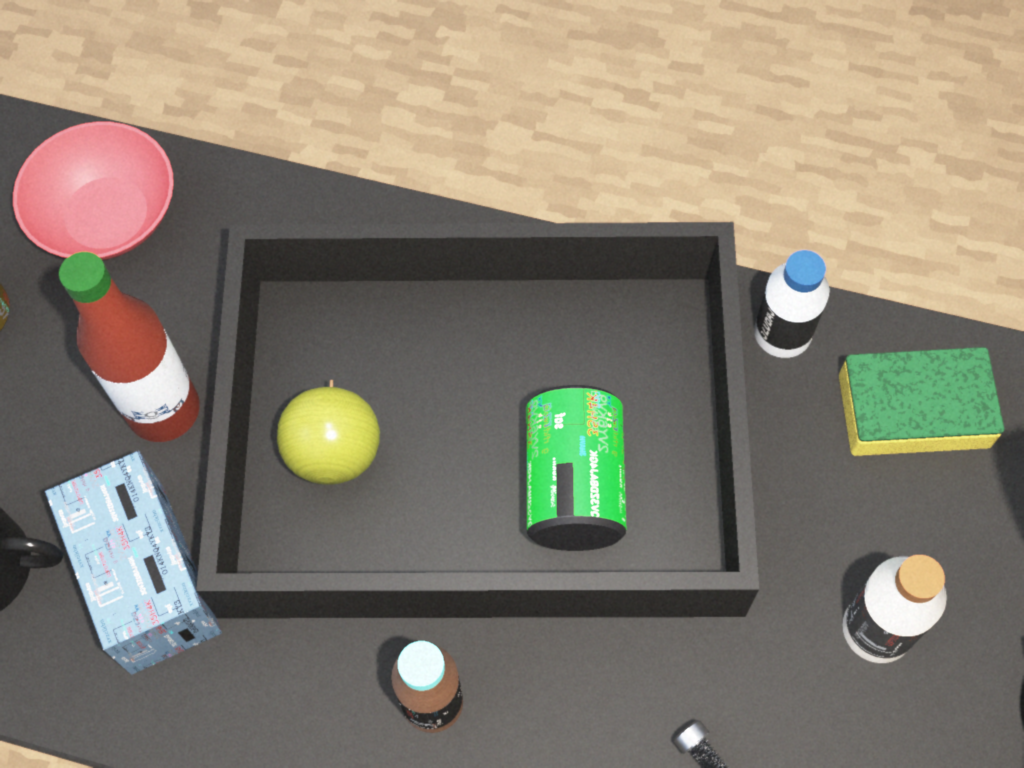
Looking through the camera, the bottle seen at (792,305) is about 1.117 meters away.
In camera coordinates, the sponge seen at (920,401) has a depth of 1.135 meters.
The nearer to the camera, of the spot at (973,579) and the spot at (859,15), is the spot at (973,579).
The Euclidean distance from the spot at (497,265) to the sponge seen at (920,401) measures 0.353 meters.
